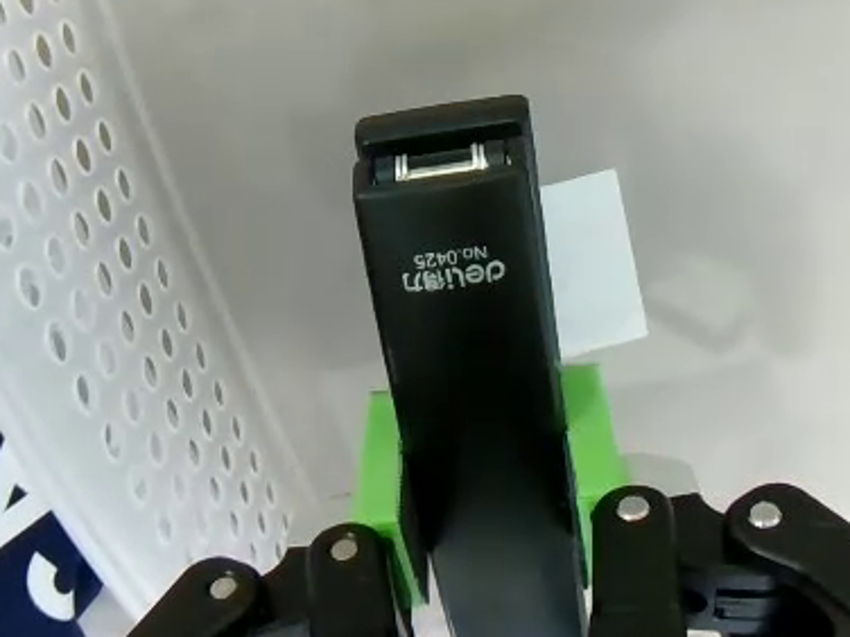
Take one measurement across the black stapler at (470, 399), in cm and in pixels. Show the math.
Physical size ≈ 2.7 cm
Edge pixels: (396, 409), (562, 388)
Size in the image = √((562 − 396)² + (409 − 388)²) = 167 px
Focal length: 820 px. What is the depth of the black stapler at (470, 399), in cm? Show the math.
Distance from the camera = focal length × physical size / size in the image = 820 × 2.7 / 167 = 13.3 cm
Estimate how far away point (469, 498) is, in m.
0.134
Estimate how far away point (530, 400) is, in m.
0.131
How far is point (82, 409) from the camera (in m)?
0.148
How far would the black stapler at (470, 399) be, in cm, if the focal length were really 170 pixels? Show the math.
Distance from the camera = focal length × physical size / size in the image = 170 × 2.7 / 167 = 2.7 cm
